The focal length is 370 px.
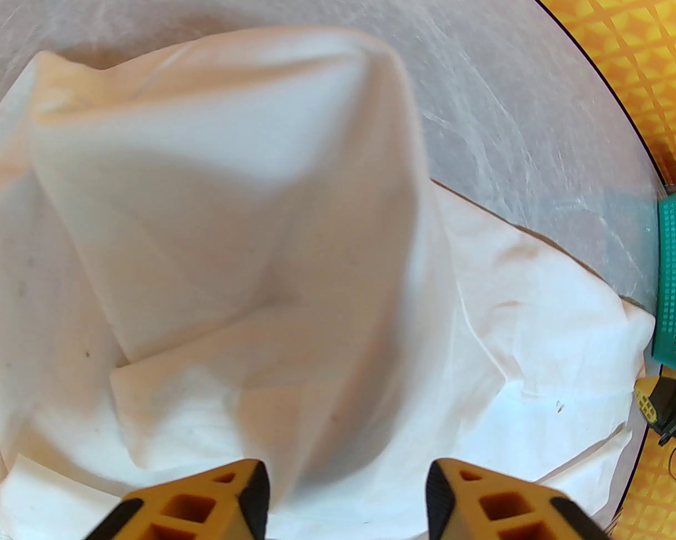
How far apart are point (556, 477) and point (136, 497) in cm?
36.3

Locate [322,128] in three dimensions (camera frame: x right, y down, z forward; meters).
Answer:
(-0.006, -0.059, 0.147)

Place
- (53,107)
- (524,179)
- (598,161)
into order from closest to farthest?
(53,107) → (524,179) → (598,161)

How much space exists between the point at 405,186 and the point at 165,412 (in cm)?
13.6

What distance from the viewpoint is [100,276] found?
11.3 centimetres

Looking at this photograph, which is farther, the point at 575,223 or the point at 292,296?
the point at 575,223

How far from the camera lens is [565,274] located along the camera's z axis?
0.246 metres

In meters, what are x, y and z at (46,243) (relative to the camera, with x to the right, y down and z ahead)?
(-0.106, -0.011, 0.102)

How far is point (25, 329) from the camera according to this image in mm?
97

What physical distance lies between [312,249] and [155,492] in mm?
108

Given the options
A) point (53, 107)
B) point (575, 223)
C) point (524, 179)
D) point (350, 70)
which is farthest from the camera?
point (575, 223)

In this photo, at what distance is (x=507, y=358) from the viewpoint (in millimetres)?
214

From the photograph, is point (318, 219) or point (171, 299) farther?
point (318, 219)

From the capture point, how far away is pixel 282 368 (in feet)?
0.462

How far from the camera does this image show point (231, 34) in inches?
5.13

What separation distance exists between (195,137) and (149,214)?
0.107 feet

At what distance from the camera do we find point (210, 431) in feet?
0.420

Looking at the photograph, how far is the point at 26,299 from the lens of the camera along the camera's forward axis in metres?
0.098

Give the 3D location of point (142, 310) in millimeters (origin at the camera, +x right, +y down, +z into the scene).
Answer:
(-70, 14, 120)

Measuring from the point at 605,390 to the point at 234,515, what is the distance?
0.403 m

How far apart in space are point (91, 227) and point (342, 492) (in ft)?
0.502

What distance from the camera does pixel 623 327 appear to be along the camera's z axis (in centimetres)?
29.8

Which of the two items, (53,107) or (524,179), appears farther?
(524,179)
